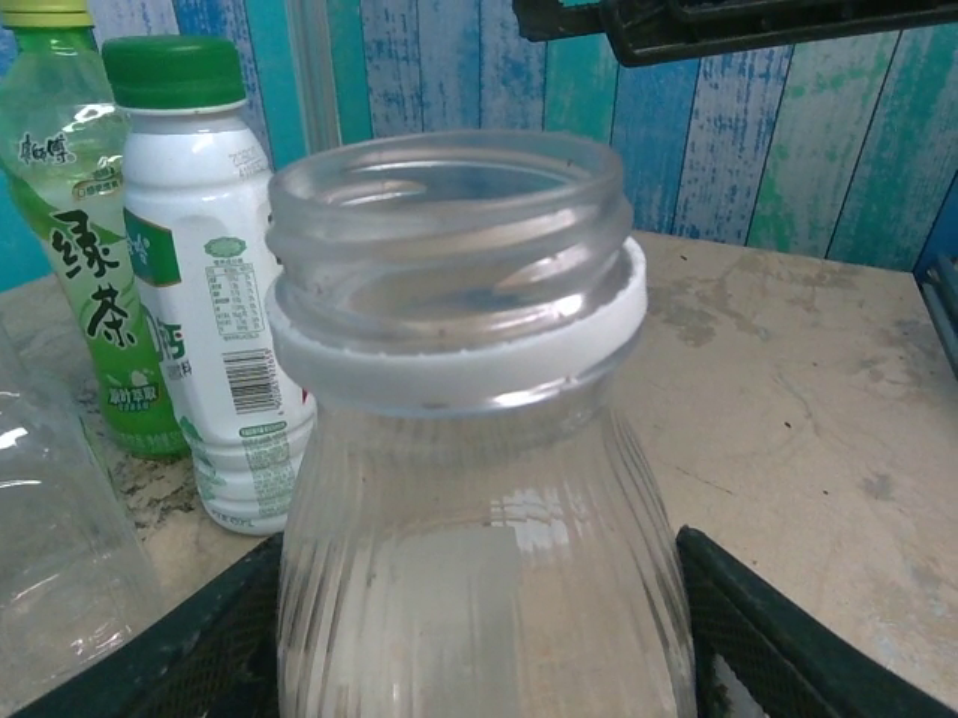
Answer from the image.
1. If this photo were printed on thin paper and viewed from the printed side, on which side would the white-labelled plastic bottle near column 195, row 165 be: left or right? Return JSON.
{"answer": "left"}
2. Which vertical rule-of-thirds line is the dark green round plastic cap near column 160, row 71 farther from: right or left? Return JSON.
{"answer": "right"}
